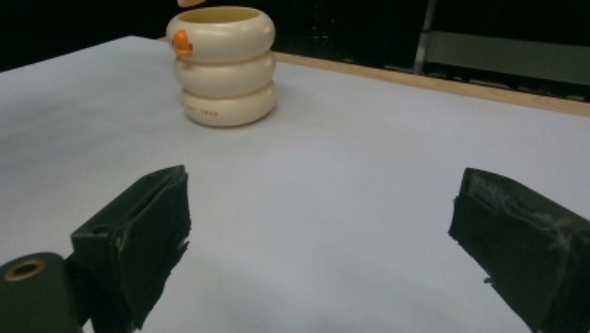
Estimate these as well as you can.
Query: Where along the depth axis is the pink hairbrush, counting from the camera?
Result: Pink hairbrush not visible
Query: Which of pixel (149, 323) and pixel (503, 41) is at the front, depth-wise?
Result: Pixel (149, 323)
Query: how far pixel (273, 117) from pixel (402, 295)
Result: 22.1 cm
